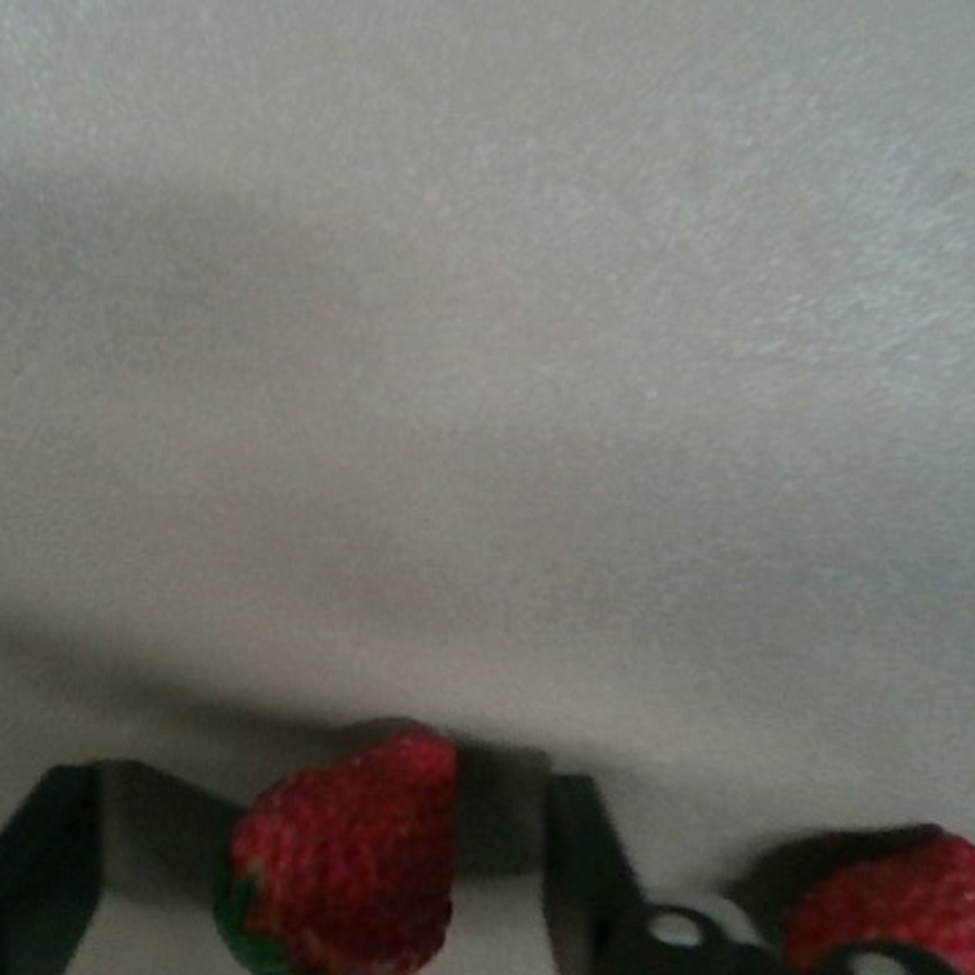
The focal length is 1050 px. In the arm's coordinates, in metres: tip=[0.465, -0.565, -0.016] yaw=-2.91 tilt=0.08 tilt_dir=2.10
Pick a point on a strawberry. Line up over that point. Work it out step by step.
Strawberry: pixel (333, 906)
Spot straight below the gripper: (320, 855)
Offset right in the picture ≈ 0.003 m
Offset up in the picture ≈ 0.013 m, after correcting for the viewing angle (in raw pixels, the point is below the landing spot)
Picture right, in the arm's axes = (cos(yaw), sin(yaw)) = (cos(-2.91), sin(-2.91)) = (-0.973, -0.230)
Picture up, in the arm's axes = (-sin(yaw), cos(yaw)) = (0.230, -0.973)
Move = offset right × picture right + offset up × picture up = 0.003 × (-0.973, -0.230) + 0.013 × (0.230, -0.973) = (0.000, -0.013) m
Target = tip + move = (0.465, -0.565) + (0.000, -0.013) = (0.465, -0.578) m
Length of the move = √(0.000² + (-0.013)²) = 0.013 m
Lined up already (within 0.02 m)? 0.013 < 0.02, so yes
